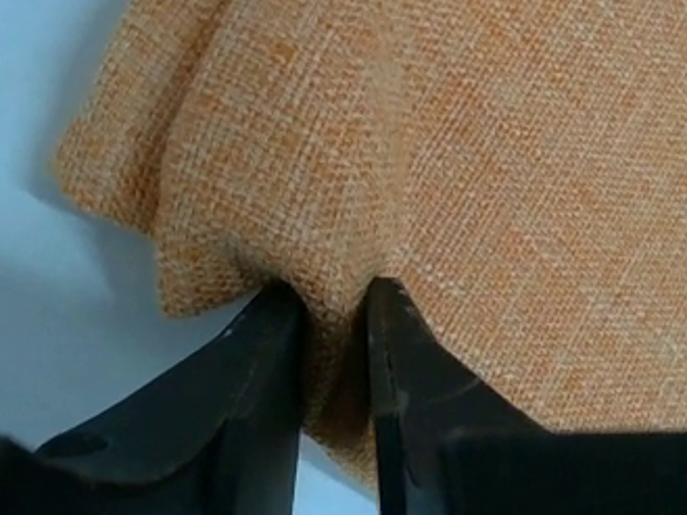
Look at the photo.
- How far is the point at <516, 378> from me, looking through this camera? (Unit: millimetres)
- 168 mm
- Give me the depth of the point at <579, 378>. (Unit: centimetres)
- 17.4 cm
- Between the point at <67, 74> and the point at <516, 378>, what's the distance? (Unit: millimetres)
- 103 mm
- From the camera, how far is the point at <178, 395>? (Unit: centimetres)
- 9.2 cm
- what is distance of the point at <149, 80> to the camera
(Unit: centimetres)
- 13.5 cm
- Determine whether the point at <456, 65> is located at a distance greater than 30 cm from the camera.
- No
